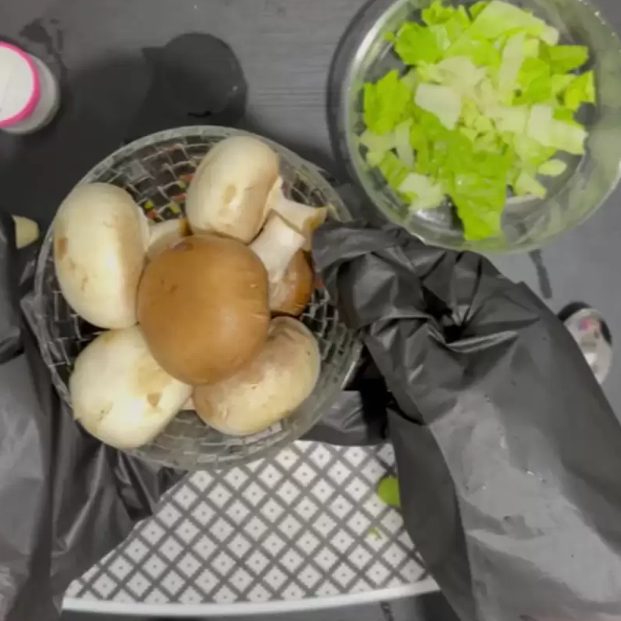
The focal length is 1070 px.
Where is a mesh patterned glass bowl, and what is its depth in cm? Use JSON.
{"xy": [160, 202], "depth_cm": 48.3}
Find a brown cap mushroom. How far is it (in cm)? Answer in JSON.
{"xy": [204, 308], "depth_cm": 38.9}
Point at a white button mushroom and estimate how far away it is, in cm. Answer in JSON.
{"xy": [242, 192], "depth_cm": 41.4}
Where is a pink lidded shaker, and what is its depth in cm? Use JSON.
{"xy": [3, 88], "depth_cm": 49.7}
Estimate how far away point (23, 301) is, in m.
0.442
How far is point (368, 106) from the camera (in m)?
0.518
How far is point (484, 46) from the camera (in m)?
0.513
